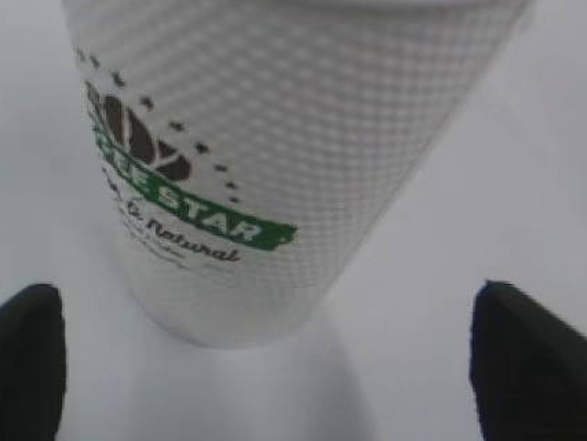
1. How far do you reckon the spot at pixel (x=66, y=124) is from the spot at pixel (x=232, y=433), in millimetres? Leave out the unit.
106
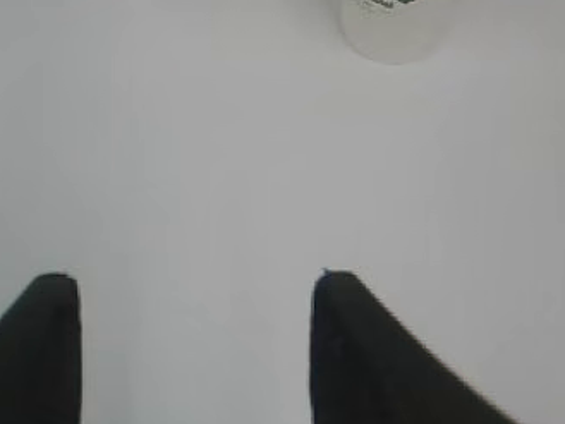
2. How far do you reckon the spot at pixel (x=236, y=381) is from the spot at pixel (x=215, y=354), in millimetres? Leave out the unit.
14
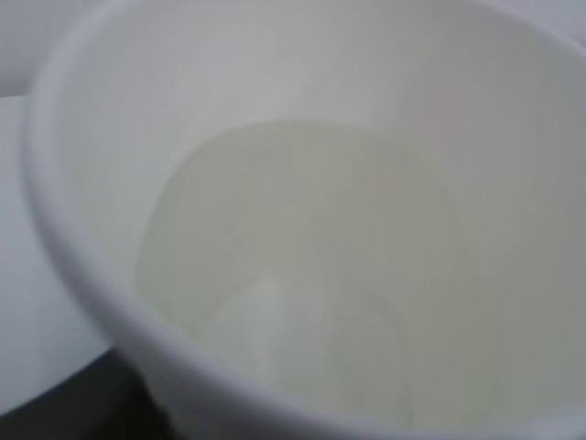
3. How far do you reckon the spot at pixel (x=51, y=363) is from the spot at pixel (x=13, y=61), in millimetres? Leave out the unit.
206
